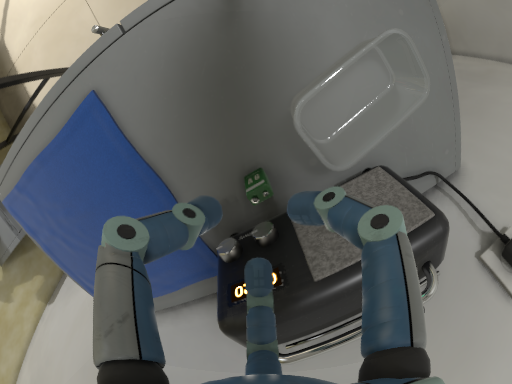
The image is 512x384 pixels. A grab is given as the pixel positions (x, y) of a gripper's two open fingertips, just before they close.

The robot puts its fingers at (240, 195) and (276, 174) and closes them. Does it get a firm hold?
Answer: Yes

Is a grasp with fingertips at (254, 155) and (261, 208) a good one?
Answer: Yes

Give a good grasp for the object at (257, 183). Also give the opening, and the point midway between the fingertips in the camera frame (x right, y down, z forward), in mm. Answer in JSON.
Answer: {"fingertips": [[230, 184], [283, 182]], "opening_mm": 62, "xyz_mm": [1, -10, 268]}

